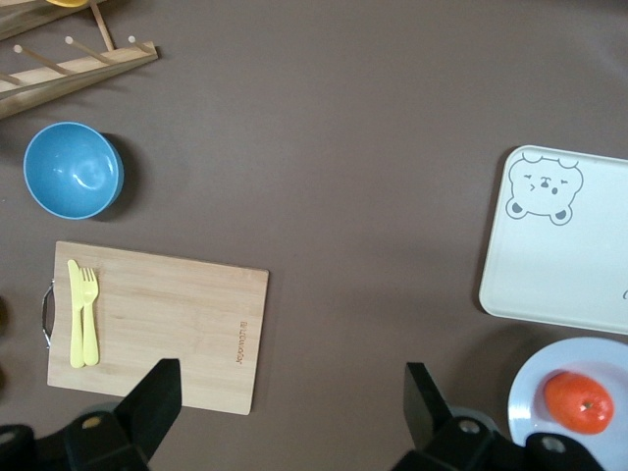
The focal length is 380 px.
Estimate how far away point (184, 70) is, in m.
0.563
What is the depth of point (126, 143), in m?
0.576
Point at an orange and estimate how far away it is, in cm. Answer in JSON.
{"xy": [579, 401], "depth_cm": 56.7}
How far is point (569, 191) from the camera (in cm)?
57.8
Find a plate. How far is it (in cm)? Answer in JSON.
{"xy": [550, 373], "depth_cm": 60.2}
